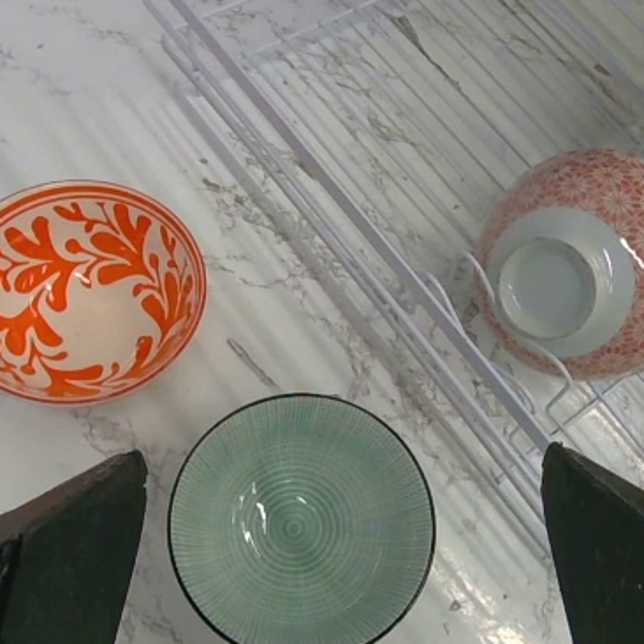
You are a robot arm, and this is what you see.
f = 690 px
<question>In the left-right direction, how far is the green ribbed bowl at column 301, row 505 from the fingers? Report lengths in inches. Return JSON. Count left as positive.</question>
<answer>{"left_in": 0.8}</answer>
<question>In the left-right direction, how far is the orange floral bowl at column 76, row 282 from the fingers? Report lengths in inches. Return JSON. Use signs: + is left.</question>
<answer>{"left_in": 5.5}</answer>
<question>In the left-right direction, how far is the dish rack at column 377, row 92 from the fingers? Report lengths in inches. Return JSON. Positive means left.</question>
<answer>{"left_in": -0.8}</answer>
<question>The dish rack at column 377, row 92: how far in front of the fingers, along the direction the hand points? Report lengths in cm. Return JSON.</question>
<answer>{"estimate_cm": 36.3}</answer>
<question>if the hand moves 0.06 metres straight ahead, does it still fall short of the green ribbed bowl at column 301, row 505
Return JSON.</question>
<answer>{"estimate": true}</answer>
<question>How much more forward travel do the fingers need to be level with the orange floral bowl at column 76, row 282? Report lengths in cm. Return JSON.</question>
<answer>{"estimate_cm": 18.4}</answer>
